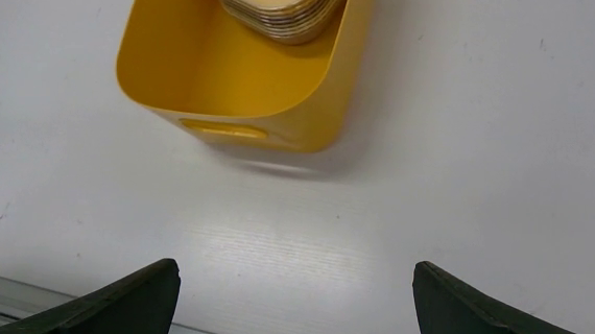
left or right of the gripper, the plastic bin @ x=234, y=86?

left

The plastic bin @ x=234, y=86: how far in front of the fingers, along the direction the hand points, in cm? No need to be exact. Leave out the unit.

34

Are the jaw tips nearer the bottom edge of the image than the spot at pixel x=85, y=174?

yes

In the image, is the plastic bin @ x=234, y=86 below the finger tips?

no

